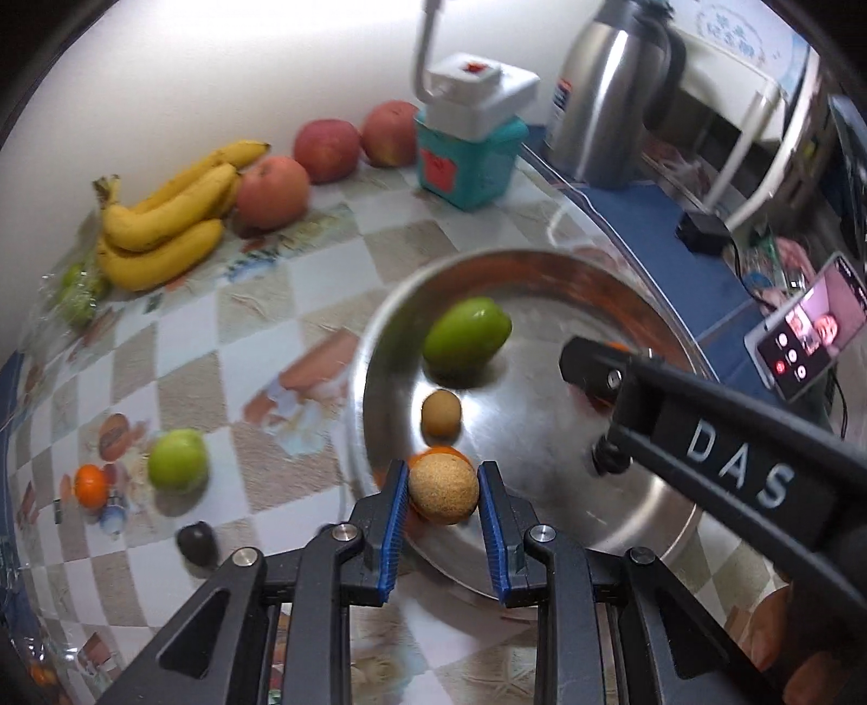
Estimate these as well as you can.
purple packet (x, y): No purple packet in view
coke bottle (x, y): No coke bottle in this image
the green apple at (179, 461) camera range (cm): 15
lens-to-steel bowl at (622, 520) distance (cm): 18
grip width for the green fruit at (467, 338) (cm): 4
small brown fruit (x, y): (442, 415)
